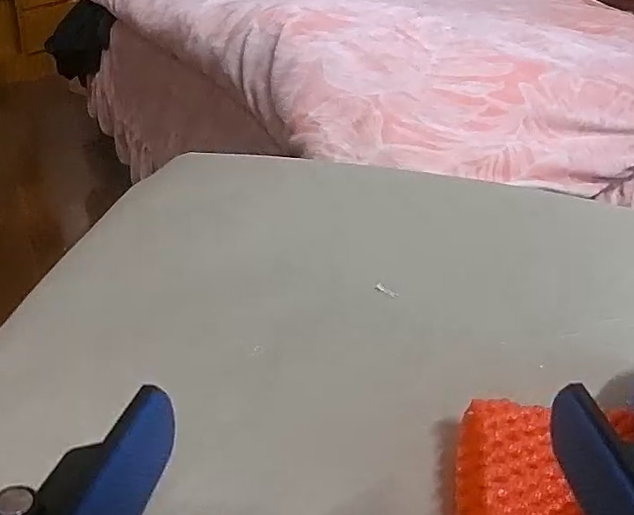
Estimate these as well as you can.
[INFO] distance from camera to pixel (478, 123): 536 millimeters.
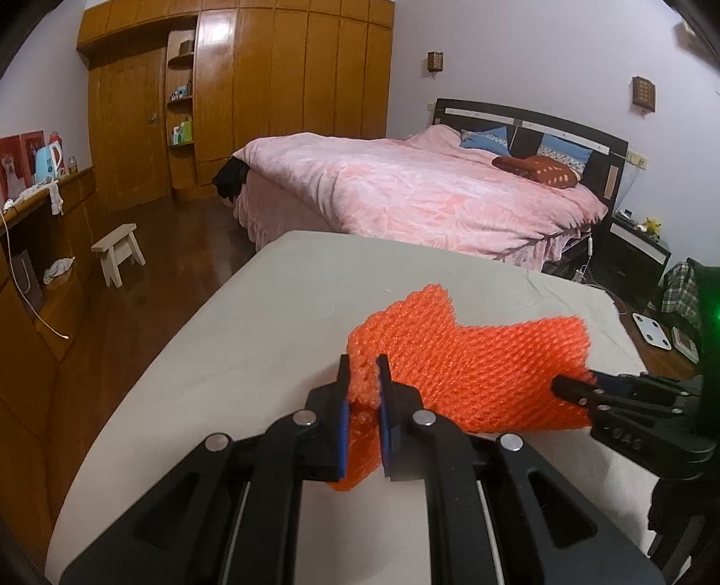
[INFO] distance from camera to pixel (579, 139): 1395 millimeters.
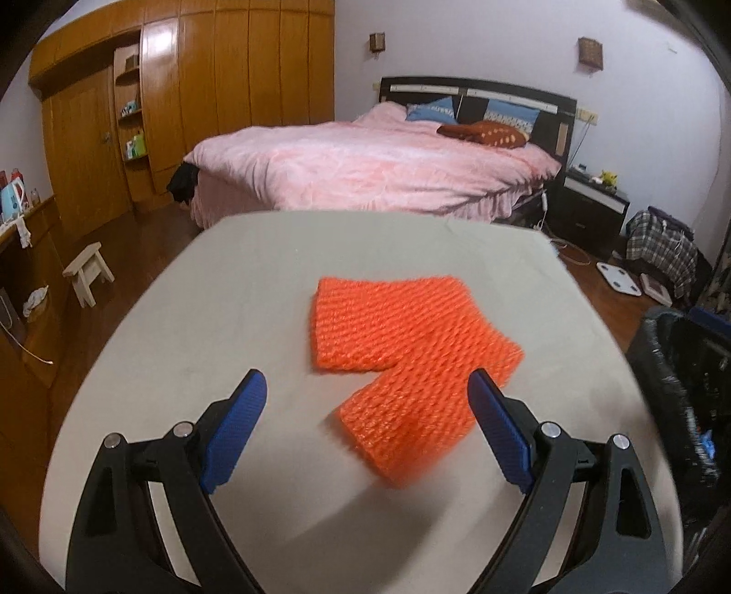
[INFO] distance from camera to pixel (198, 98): 1835 millimeters.
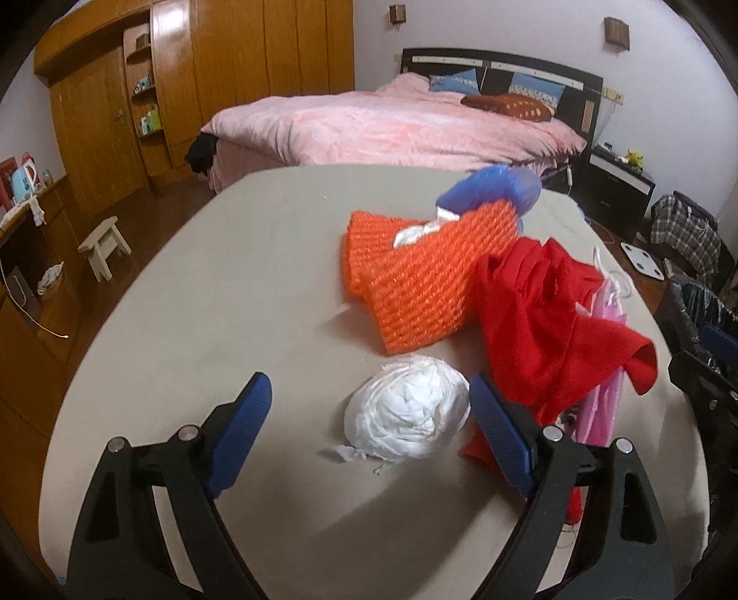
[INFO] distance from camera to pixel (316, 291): 216 millimeters.
